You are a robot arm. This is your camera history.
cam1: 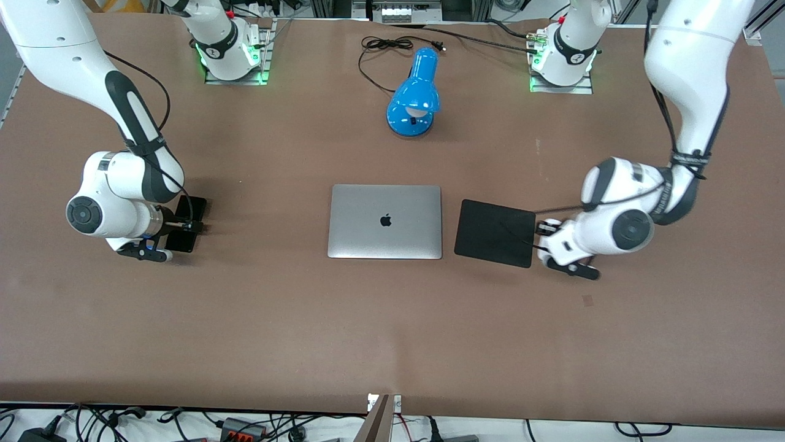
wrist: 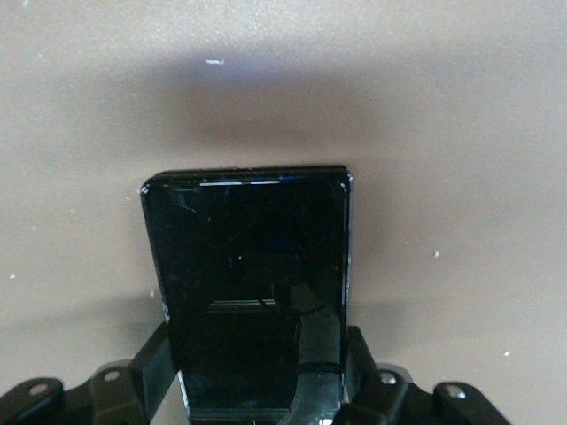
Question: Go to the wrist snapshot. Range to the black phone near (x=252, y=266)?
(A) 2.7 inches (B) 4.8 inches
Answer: B

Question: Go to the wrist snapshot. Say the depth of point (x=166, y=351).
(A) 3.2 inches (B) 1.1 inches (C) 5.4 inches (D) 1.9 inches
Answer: C

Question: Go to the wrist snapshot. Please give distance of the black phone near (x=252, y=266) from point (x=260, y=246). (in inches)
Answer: 0.3 inches

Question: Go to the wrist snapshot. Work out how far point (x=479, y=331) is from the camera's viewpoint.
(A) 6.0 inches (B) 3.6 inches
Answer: A

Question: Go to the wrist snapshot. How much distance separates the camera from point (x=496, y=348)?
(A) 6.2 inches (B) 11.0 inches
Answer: A

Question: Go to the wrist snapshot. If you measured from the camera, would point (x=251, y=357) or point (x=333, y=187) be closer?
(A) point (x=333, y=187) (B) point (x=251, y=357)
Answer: A

